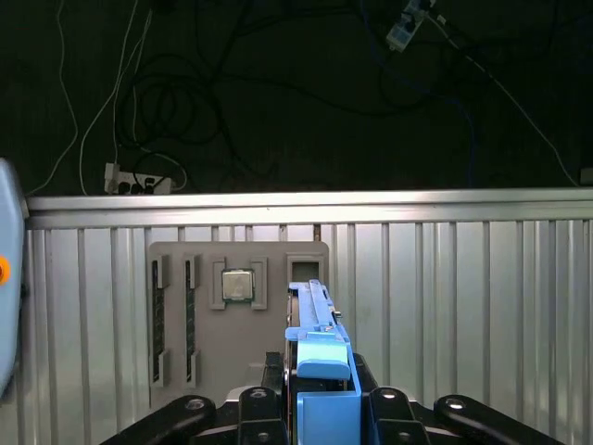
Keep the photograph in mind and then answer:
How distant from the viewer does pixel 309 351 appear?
0.127 metres

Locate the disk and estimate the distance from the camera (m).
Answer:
(311, 303), 0.189 m

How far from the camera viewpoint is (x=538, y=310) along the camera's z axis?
1.418 feet

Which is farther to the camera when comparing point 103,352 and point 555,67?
point 555,67

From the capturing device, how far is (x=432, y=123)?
1.258m

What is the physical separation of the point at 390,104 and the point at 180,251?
1052mm

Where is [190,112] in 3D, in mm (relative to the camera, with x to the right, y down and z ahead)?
(-364, -393, 1252)

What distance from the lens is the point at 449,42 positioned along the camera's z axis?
1241mm

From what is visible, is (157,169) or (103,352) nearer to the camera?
(103,352)

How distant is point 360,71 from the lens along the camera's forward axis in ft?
4.091

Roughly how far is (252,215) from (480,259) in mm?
273

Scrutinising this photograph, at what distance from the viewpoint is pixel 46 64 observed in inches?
49.52

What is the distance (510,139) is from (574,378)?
41.16 inches

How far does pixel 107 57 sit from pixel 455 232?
4.315 ft

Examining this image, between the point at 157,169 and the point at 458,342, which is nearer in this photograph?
the point at 458,342

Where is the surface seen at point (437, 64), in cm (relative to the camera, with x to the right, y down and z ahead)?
(48.4, -55.8, 124.6)

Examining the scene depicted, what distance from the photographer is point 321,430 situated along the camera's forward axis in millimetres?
114

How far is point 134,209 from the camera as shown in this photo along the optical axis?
0.429m
